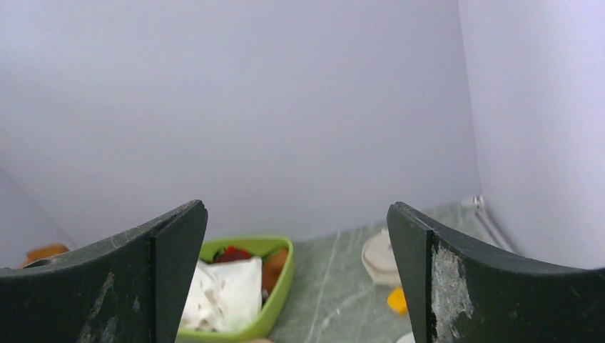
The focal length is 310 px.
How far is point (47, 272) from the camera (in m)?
0.062
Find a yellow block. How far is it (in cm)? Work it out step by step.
Location: (396, 300)
Edge pixels: (393, 290), (399, 314)
Size in pixels = sqrt((399 - 393)^2 + (314 - 290)^2) = 25 px
True size ≈ 4.5 cm
Depth = focal length * true size / size in pixels = 310 * 4.5 / 25 = 55.8 cm
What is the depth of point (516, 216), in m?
0.617
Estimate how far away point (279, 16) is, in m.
0.625
